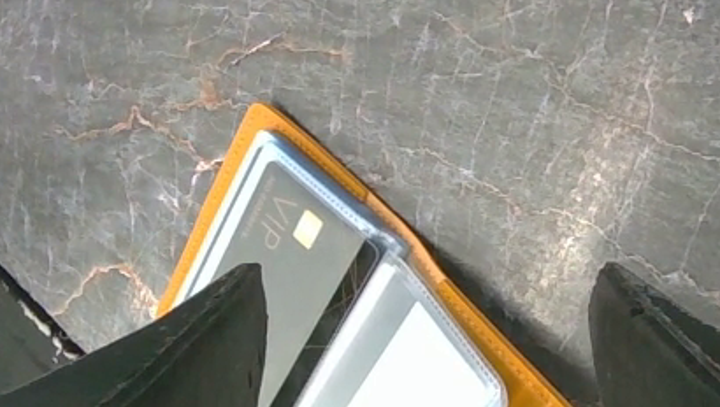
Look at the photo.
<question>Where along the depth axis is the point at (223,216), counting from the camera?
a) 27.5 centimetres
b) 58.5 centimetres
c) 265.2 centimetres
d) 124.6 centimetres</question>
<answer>a</answer>
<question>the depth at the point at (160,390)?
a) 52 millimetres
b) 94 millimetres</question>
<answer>b</answer>
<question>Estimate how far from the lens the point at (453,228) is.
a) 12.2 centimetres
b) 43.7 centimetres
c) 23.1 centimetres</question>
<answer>c</answer>
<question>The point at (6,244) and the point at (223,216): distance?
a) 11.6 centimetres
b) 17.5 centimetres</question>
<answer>b</answer>
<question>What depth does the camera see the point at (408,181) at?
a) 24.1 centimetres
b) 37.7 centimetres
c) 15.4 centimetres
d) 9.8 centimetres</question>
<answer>a</answer>
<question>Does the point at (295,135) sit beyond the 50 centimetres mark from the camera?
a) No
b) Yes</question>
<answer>a</answer>
